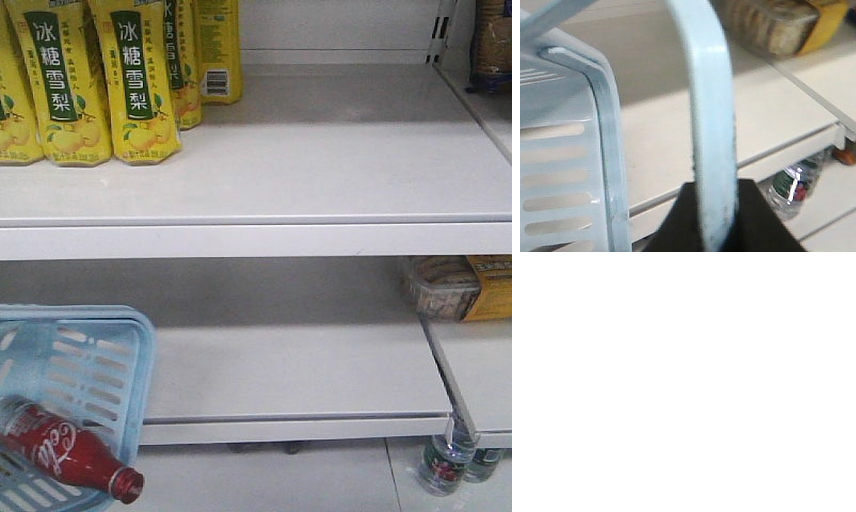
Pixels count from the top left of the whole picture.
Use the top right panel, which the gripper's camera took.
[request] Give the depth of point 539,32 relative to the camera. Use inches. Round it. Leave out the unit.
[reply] 7
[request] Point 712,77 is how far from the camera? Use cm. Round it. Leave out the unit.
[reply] 9
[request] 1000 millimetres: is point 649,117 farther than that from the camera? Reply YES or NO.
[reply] NO
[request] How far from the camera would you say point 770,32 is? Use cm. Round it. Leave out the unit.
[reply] 64
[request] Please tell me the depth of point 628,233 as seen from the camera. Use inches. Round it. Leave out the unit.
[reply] 13
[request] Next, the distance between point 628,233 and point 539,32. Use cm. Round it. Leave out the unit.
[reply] 20
